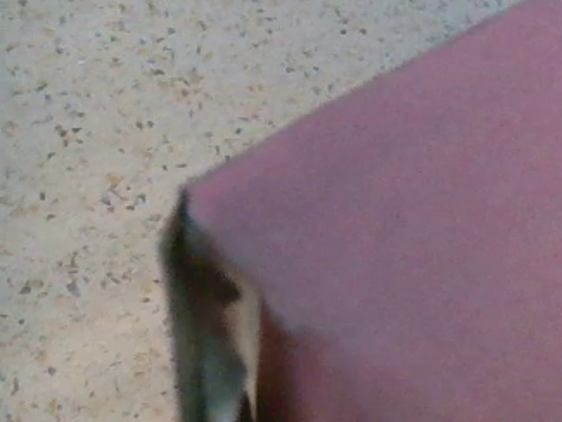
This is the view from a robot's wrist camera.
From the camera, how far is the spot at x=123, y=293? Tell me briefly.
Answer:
It's about 18.6 cm away.
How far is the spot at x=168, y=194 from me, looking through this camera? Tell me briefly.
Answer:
I'd say 20.1 cm.
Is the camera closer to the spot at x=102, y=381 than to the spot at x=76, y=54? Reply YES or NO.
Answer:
YES
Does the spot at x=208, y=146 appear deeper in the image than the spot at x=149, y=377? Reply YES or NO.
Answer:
YES
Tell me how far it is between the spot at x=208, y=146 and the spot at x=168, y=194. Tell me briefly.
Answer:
They're about 2.1 cm apart.
